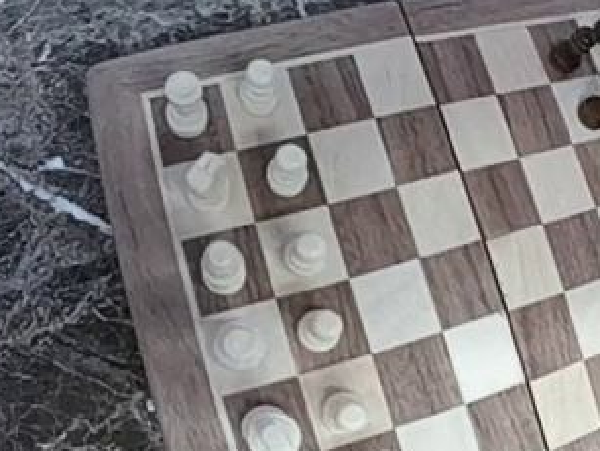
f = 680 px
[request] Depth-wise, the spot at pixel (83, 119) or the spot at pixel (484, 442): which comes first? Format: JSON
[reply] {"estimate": "spot at pixel (484, 442)"}
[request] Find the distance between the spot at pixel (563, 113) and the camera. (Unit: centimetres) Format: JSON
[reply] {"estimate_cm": 28.9}
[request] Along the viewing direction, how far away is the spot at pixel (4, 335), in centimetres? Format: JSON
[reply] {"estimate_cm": 26.8}
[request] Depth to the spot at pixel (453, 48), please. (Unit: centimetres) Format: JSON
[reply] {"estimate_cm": 29.1}
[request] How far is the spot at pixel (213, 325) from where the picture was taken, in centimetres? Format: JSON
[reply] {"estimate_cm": 25.4}
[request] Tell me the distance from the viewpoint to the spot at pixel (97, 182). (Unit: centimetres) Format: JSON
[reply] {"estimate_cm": 28.6}
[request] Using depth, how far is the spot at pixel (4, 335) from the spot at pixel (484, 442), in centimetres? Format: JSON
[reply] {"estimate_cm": 20.3}
